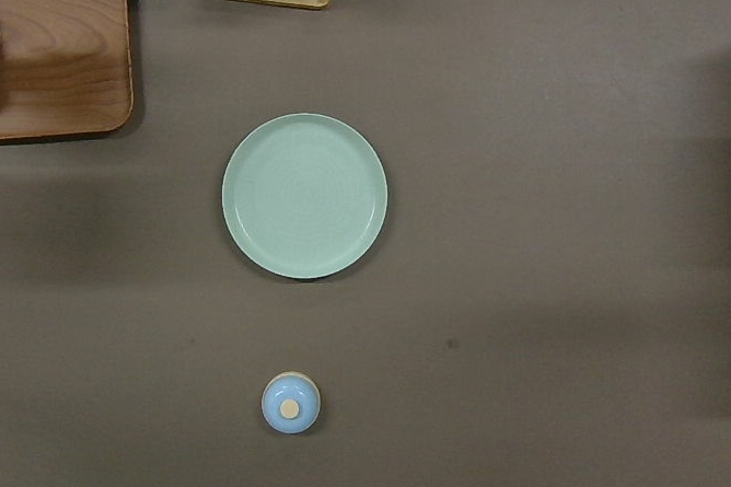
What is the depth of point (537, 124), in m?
0.856
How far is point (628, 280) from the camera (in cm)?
84.3
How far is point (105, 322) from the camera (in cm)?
84.0
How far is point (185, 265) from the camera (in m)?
0.843
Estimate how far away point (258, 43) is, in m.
0.870
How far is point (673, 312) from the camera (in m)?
0.842
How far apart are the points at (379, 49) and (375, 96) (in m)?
0.058
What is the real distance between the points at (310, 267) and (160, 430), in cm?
24.2
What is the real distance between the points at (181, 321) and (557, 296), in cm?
42.4
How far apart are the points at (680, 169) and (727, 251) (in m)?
0.106
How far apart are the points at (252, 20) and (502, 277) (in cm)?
41.2
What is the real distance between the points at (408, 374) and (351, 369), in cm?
6.4
